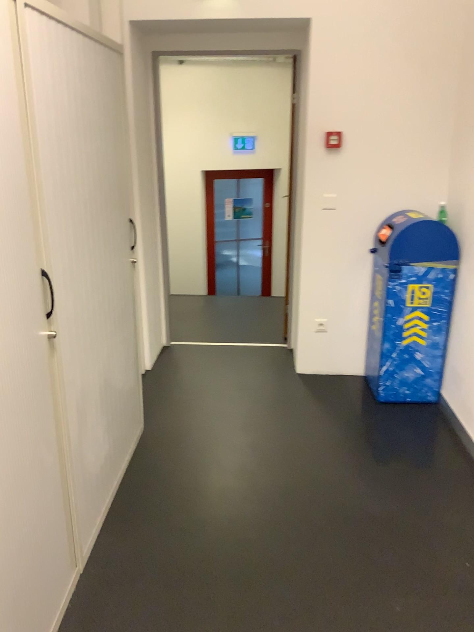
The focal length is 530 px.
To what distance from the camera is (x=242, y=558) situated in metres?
2.00

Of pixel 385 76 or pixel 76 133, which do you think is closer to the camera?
pixel 76 133

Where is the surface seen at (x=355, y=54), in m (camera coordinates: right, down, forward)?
(0.66, -1.41, 2.92)

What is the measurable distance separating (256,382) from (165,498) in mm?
1235

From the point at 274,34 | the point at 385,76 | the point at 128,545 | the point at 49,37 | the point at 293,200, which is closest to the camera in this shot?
the point at 49,37

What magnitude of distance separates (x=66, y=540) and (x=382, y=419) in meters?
1.84

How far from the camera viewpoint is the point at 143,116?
3.16 metres

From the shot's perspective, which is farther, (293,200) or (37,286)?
(293,200)

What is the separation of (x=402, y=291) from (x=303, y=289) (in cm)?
65

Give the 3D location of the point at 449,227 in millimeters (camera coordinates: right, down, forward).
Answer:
(1222, -469, 3027)

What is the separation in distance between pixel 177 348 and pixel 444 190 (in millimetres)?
2114

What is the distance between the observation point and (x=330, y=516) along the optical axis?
222 cm

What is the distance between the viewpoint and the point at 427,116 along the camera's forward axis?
9.80ft

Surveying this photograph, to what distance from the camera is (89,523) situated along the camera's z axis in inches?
79.5

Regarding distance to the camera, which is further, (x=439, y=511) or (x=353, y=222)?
(x=353, y=222)

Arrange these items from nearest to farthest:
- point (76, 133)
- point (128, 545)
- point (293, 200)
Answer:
point (76, 133) < point (128, 545) < point (293, 200)

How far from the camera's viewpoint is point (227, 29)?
313 centimetres

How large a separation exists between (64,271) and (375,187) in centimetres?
209

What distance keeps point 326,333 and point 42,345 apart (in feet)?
7.40

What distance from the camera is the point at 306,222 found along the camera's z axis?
325cm

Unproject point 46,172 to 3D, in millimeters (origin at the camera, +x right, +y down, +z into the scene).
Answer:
(-546, -393, 1524)

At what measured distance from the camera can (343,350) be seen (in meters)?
3.48

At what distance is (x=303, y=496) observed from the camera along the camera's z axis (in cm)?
234
